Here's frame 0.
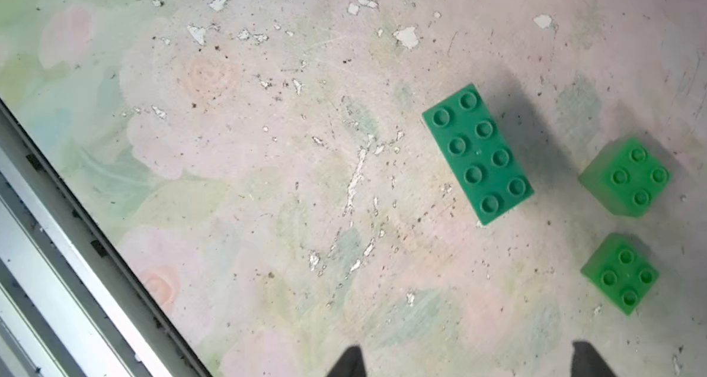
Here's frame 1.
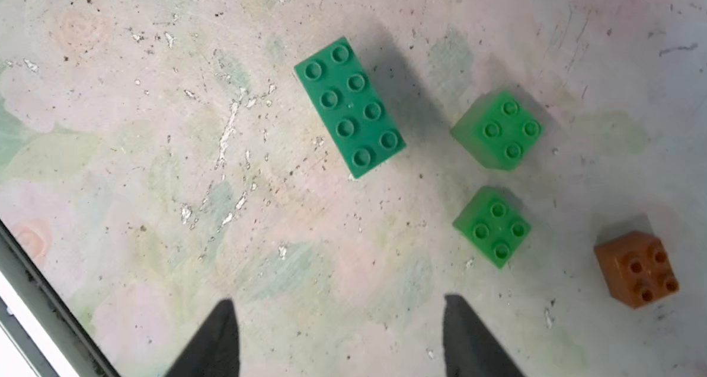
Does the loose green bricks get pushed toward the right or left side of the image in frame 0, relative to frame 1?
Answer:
Right.
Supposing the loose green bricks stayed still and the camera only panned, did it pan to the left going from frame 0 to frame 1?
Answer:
No.
